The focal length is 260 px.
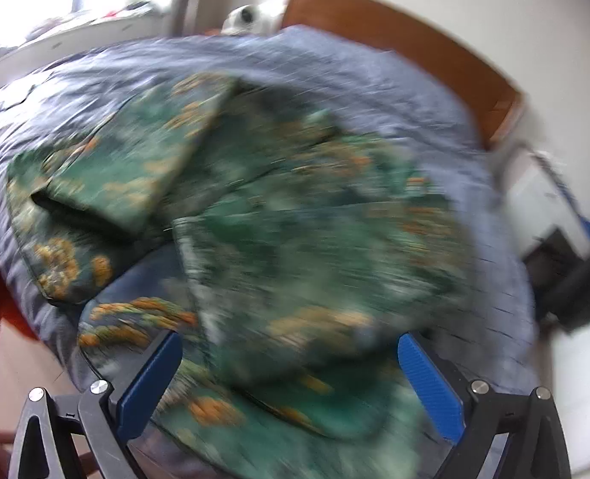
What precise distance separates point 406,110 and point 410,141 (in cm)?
46.7

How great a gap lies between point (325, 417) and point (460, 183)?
2.395ft

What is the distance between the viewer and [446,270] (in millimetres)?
243

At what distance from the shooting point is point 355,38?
4.475ft

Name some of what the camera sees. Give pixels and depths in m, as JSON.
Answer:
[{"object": "garment", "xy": [294, 257], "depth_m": 0.220}]

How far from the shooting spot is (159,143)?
10.30 inches

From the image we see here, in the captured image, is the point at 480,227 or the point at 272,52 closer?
the point at 480,227

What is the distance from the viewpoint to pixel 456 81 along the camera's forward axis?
1229 millimetres

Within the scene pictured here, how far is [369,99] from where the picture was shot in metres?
0.887

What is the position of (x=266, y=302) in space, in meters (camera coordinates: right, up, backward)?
(-0.020, -0.045, -0.183)

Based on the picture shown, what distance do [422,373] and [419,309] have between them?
135 millimetres

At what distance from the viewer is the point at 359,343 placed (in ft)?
0.601

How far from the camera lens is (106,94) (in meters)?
0.377

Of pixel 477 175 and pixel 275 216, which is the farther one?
pixel 477 175

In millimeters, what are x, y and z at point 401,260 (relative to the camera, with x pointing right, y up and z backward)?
(107, -20, -247)

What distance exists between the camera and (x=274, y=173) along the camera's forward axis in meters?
0.333

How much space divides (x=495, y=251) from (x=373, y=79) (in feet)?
3.790

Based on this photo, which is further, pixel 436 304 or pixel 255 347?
pixel 436 304
